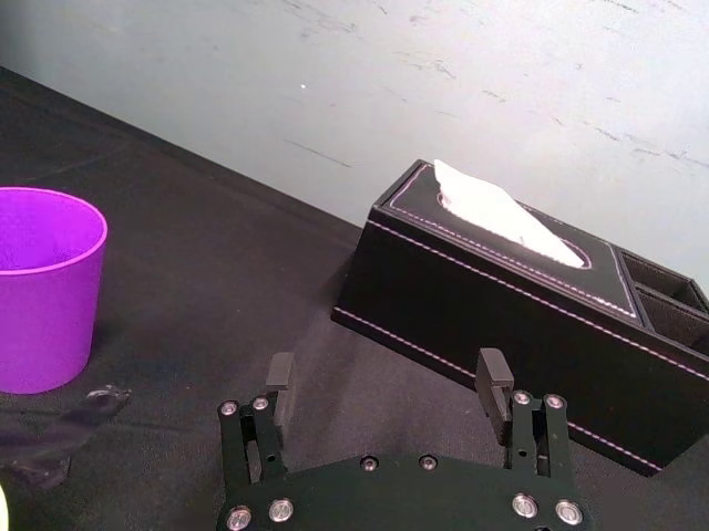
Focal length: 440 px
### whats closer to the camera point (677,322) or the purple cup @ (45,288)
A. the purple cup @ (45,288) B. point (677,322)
A

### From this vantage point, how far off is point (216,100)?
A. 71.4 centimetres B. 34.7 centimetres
A

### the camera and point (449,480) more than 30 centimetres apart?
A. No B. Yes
A

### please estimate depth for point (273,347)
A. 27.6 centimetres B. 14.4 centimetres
A

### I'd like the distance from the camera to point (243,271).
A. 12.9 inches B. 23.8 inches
A

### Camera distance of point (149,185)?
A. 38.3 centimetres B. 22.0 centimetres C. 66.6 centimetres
A

